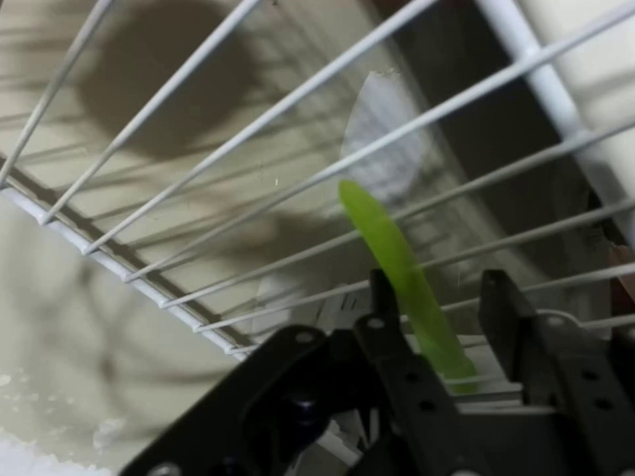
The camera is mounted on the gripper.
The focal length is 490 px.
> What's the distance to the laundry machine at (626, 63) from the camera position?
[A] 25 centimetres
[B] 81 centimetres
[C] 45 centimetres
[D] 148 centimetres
[A]
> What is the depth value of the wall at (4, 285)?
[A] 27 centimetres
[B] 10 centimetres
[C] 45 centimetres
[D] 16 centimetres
[A]
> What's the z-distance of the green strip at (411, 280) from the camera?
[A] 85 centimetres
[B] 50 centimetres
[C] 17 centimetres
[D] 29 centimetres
[C]
